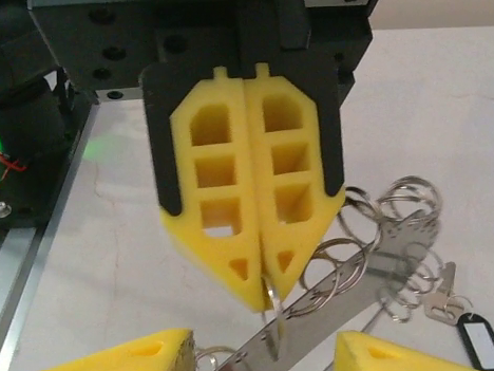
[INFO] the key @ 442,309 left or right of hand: right
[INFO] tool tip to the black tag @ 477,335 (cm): 22.2
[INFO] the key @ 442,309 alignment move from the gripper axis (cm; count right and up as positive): (12.1, -11.7)
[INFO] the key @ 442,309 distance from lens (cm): 27.6
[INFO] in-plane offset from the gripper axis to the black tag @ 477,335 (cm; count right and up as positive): (13.6, -12.1)
